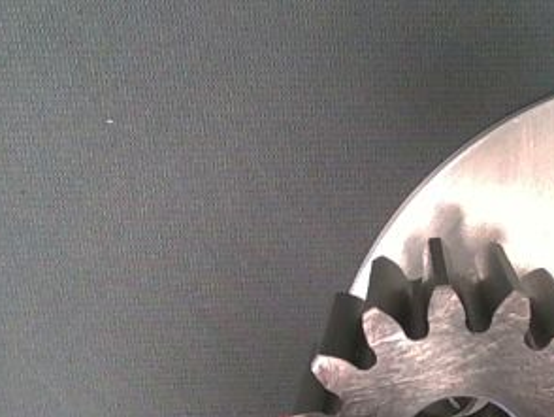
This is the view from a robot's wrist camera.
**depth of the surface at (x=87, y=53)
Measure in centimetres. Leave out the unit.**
13.5

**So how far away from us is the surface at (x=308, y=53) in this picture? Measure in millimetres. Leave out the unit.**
131

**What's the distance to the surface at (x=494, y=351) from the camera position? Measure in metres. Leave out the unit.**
0.079

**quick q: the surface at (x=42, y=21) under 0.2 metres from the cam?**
Yes

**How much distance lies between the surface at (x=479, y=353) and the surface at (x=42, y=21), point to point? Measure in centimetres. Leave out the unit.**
9.6

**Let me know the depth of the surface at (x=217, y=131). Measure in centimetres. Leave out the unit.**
13.5

